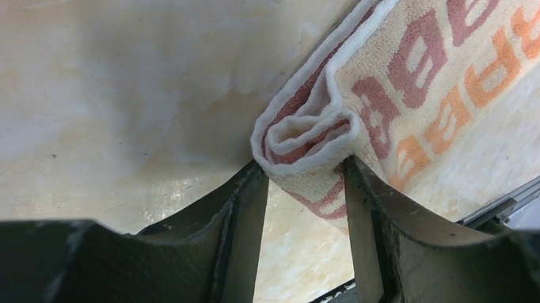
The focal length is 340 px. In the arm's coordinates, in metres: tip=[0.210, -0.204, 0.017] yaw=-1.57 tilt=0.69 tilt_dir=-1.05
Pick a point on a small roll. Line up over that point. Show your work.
Small roll: pixel (306, 138)
Going straight down, the gripper lands at: (303, 163)
Error right in the image ~ -0.003 m
Error up in the image ~ 0.018 m
Image right, in the arm's axes = (cos(yaw), sin(yaw)) = (cos(-1.57), sin(-1.57)) = (0.001, -1.000)
Image up, in the arm's axes = (-sin(yaw), cos(yaw)) = (1.000, 0.001)
Move = error right * image right + error up * image up = -0.003 * (0.001, -1.000) + 0.018 * (1.000, 0.001) = (0.018, 0.003) m
New position = tip + move = (0.210, -0.204) + (0.018, 0.003) = (0.228, -0.201) m
Length of the move = sqrt(0.018**2 + 0.003**2) = 0.018 m
Lined up already (within 0.02 m)? 0.018 < 0.02, so yes
